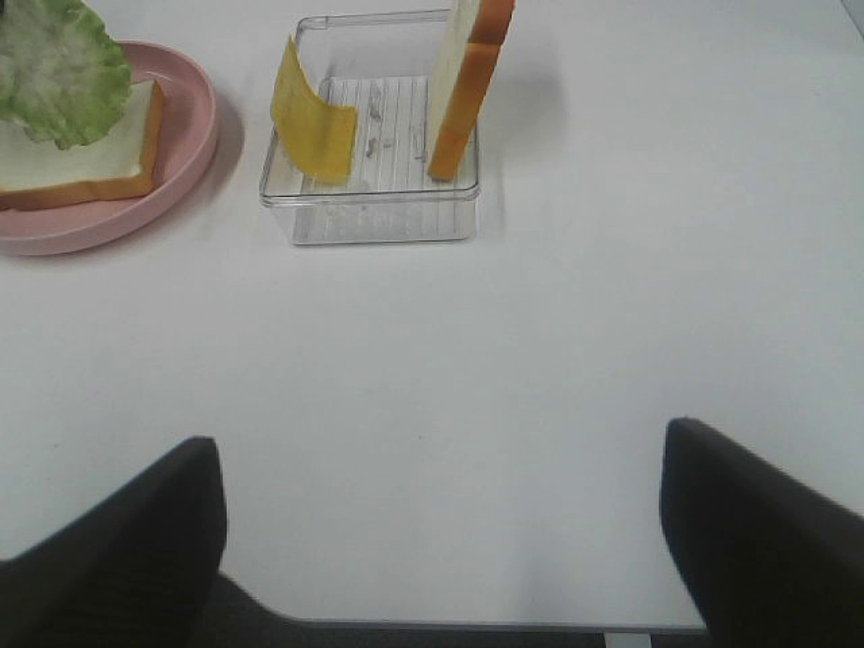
my fingertips and the lettuce: how far apart? Answer in centimeters.
43.2
lateral offset of the pink plate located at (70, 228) from the gripper fingers? Answer in centimeters. Use signs: + is right.
-23.7
how far ahead of the gripper tips is the pink plate along its axis
Answer in centimeters.
35.1
